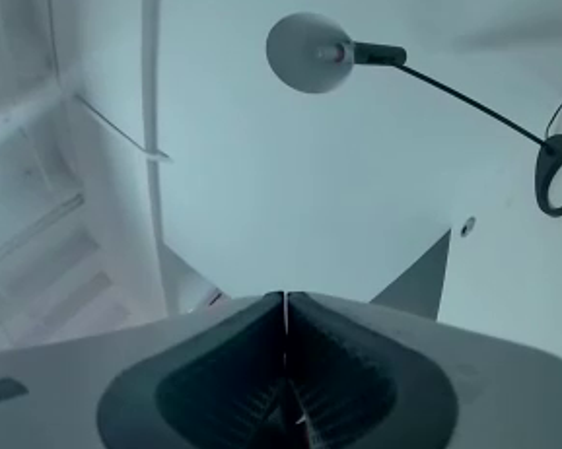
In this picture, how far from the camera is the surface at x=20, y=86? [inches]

around 54.7in

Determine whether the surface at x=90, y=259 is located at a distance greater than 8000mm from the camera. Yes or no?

no

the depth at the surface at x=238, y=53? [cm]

around 82.2cm

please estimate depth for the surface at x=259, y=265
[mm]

around 1592mm

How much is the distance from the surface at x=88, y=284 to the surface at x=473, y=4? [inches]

around 189.2in

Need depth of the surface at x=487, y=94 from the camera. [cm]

around 54.0cm

